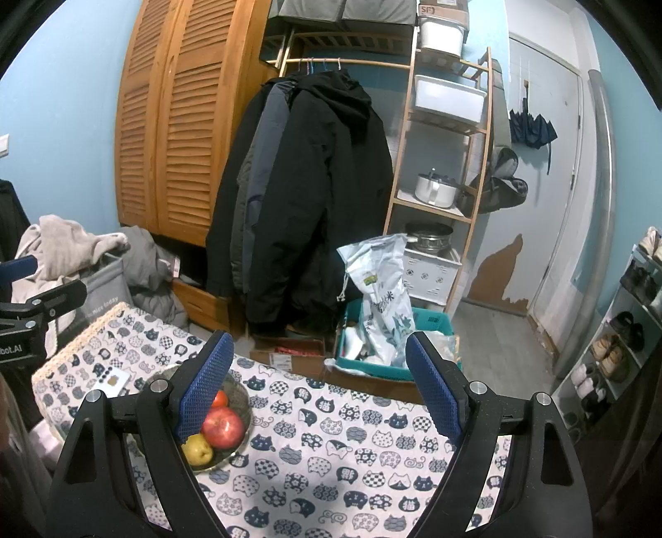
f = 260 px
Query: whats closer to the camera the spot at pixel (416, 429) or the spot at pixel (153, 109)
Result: spot at pixel (416, 429)
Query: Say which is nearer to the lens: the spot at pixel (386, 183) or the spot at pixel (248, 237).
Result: spot at pixel (248, 237)
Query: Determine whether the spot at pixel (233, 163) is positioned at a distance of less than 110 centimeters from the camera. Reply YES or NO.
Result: YES.
